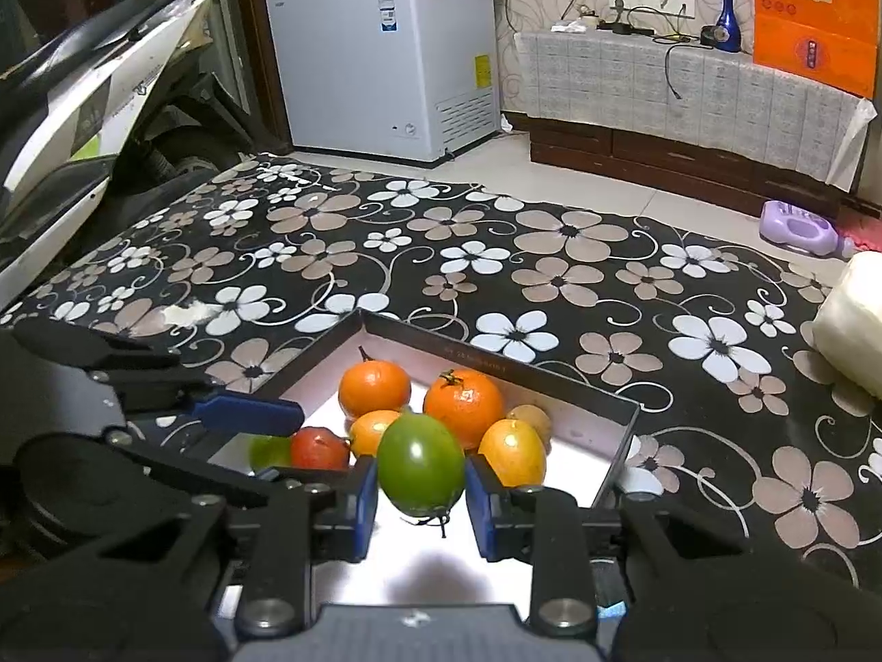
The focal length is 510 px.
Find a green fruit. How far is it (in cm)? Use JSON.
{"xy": [419, 467], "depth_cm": 13.9}
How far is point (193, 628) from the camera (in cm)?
4.8
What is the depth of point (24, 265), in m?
0.818
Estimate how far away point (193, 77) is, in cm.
109.6
